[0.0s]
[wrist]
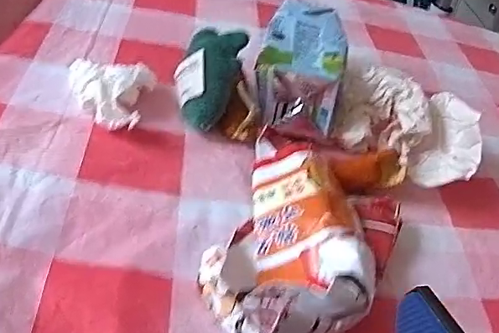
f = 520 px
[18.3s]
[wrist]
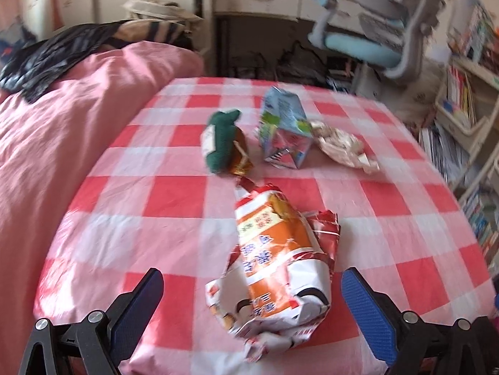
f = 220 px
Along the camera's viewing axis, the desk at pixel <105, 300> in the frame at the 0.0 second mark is 0.215 m out.
